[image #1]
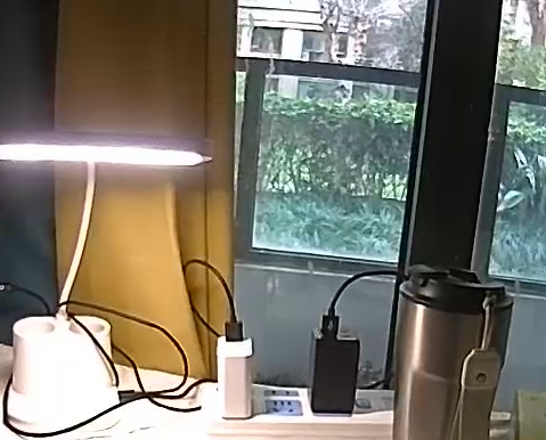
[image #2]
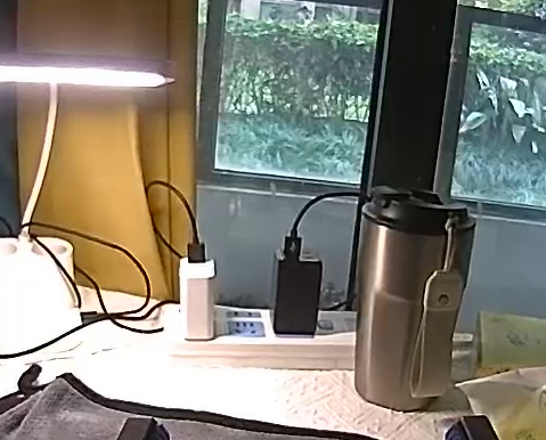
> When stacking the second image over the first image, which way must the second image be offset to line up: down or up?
Down.
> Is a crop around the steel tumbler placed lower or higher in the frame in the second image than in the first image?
Higher.
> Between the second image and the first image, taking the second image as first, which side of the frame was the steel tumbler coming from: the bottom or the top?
The top.
